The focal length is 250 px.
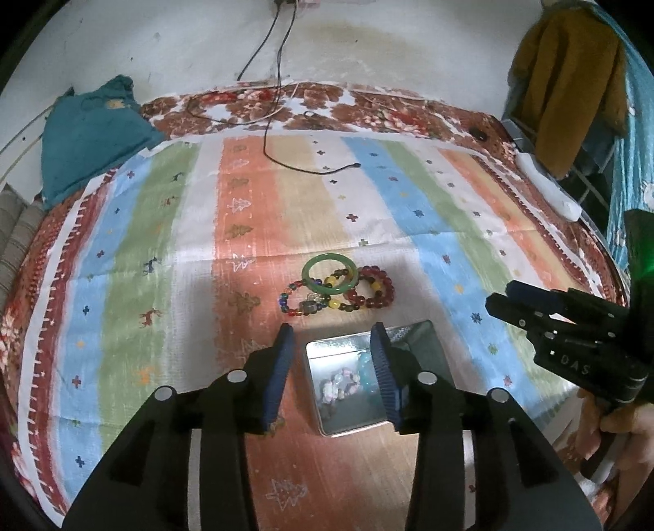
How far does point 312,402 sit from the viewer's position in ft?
0.807

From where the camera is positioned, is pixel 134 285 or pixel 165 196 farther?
pixel 165 196

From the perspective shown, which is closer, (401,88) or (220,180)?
(220,180)

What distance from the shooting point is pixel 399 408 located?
7.2cm

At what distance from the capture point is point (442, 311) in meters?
0.345

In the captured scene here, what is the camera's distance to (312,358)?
274mm

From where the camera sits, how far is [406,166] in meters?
0.598

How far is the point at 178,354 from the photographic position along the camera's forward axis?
0.245m

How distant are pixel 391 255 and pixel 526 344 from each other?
29.6 centimetres

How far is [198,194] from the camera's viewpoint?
41.0cm

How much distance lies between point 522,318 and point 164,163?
0.677 m

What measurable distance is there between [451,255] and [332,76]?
0.844 metres

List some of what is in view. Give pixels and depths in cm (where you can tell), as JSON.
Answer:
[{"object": "green bangle", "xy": [331, 274]}, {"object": "open silver tin", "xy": [347, 382], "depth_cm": 26.5}, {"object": "multicoloured bead bracelet", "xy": [304, 300]}, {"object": "white power strip", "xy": [548, 183]}, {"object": "dark red bead bracelet", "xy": [378, 288]}, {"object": "striped cloth", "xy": [409, 196], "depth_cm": 50.8}]

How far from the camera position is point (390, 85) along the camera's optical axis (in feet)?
2.759

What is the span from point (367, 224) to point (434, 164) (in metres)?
0.393

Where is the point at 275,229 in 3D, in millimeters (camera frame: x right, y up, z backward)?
(-90, 65, -391)

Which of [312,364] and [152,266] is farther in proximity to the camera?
[152,266]

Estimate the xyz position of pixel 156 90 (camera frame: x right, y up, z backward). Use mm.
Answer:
(-674, 690, -600)
